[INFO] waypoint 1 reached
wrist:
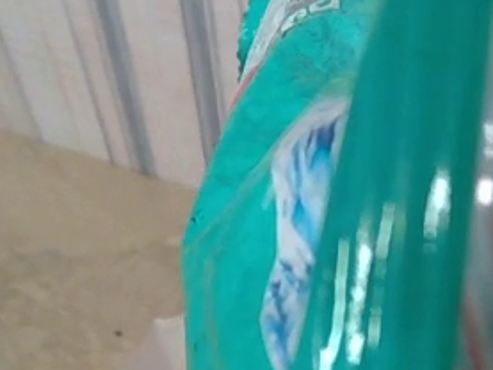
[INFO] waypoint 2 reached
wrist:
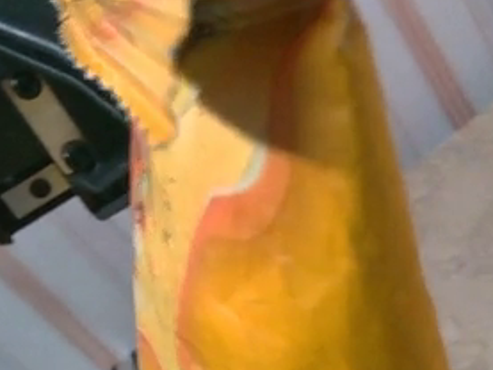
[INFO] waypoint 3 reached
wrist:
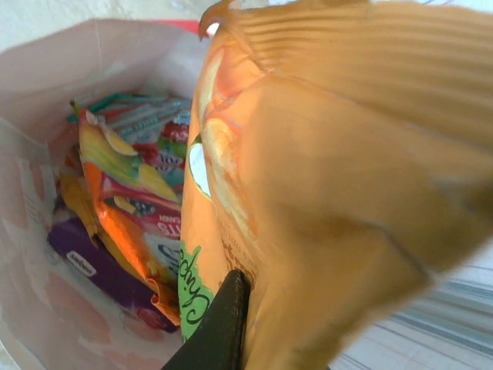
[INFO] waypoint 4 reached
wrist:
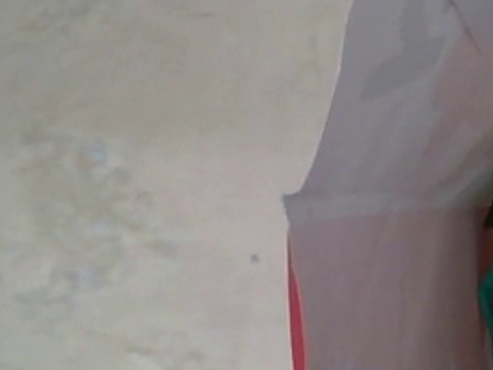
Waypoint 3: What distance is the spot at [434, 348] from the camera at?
Depth: 392 millimetres.
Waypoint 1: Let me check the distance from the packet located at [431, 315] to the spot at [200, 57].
Roughly 534 millimetres.
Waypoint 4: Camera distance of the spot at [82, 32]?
The camera is 455 millimetres from the spot at [82, 32].
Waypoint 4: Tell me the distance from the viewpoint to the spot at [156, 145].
It's roughly 418 millimetres from the lens.
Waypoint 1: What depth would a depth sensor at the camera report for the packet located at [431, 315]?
About 52 millimetres from the camera.
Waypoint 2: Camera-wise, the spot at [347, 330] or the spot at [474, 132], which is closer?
The nearer one is the spot at [347, 330].
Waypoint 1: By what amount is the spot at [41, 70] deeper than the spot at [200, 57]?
About 106 millimetres.
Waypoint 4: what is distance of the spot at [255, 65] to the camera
It's 385 millimetres away.
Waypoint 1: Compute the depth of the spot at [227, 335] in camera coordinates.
Depth: 61 millimetres.
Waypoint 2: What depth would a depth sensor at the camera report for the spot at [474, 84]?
841 millimetres, roughly.
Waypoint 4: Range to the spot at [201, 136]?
The camera is 401 millimetres from the spot at [201, 136].
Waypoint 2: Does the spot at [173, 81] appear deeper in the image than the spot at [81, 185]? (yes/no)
no
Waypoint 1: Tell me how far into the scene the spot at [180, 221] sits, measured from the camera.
The spot at [180, 221] sits about 666 millimetres away.
